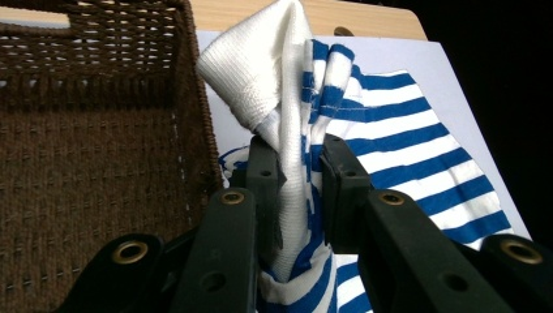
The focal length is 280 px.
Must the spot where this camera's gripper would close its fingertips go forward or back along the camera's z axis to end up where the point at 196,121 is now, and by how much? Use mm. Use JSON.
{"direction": "forward", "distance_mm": 118}

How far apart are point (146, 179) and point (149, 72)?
115mm

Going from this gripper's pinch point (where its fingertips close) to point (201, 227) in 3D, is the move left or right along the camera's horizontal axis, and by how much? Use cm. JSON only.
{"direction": "left", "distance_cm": 2.7}

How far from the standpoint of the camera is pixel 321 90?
0.10 m

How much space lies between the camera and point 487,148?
1.886 feet

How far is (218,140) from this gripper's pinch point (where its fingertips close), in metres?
0.23

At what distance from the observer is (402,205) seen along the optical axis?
73 mm

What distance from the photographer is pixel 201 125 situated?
21.4 cm

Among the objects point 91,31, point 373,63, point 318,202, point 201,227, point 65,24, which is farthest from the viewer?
point 373,63

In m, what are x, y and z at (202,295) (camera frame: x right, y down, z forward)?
(-0.012, 0.023, 0.047)

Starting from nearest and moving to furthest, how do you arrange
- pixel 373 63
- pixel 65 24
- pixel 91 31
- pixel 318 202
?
pixel 318 202, pixel 91 31, pixel 65 24, pixel 373 63

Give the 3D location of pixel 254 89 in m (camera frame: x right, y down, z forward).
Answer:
(-0.007, -0.023, 0.097)

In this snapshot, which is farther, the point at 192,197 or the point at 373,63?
the point at 373,63

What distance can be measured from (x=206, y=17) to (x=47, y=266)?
33.4 cm

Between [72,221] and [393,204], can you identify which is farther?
[72,221]

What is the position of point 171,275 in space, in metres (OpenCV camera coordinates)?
(-0.024, 0.028, 0.065)

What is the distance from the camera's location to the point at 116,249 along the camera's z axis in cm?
6.0

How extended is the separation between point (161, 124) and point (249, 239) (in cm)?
27.3

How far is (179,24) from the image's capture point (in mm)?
238

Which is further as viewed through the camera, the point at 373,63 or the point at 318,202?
the point at 373,63

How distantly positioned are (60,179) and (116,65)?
0.12 metres

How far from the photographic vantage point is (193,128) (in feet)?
0.79

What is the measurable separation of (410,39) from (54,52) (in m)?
0.59

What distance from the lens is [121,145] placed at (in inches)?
10.99

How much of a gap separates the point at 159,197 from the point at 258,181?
22.9 cm

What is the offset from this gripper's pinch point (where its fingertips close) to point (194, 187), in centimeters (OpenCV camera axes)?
(-8.7, 2.3, 15.6)

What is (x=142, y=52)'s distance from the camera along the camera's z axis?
27.1cm
